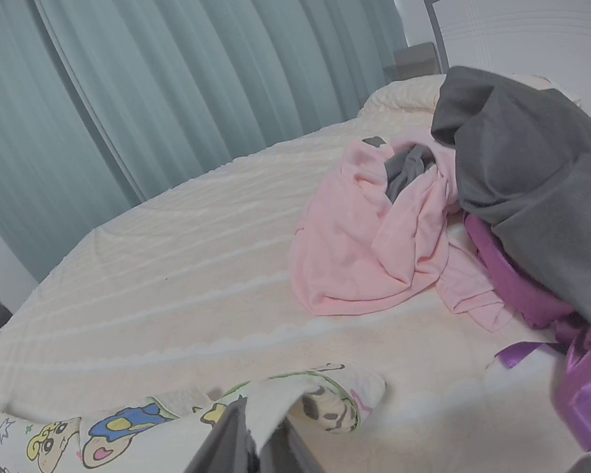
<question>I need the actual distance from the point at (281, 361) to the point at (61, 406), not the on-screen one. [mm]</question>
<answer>273 millimeters</answer>
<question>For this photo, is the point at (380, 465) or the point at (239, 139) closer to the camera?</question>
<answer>the point at (380, 465)</answer>
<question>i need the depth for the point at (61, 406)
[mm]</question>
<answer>149 millimeters</answer>
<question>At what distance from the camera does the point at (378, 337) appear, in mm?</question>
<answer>165 millimeters</answer>
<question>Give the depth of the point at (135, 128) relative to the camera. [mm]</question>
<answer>1105 millimeters</answer>
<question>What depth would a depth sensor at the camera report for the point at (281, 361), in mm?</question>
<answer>166 millimeters</answer>
